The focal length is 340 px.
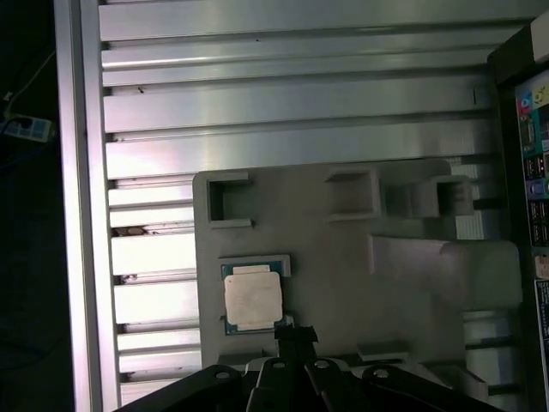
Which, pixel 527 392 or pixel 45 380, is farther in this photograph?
pixel 45 380

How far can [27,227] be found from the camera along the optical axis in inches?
42.06

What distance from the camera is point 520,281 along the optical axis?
14.2cm

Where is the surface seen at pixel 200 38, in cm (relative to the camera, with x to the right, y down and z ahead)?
(-6.4, -14.8, 29.0)

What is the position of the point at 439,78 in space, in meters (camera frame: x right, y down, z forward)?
(0.145, -0.116, 0.295)

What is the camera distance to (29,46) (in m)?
1.108

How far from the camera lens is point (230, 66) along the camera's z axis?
0.289 metres

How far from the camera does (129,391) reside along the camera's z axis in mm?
274

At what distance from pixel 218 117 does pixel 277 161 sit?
6.3 centimetres

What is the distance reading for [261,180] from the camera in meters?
0.280

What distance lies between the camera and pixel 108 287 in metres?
0.277

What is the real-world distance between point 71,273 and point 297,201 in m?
0.194

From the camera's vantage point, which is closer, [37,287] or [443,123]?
[443,123]

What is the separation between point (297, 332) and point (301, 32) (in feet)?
0.827

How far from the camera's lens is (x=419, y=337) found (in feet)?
0.917

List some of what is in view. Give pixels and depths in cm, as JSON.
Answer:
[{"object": "cpu", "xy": [254, 300], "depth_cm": 26.0}]

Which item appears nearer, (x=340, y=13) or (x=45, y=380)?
(x=340, y=13)

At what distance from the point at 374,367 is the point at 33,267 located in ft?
4.096
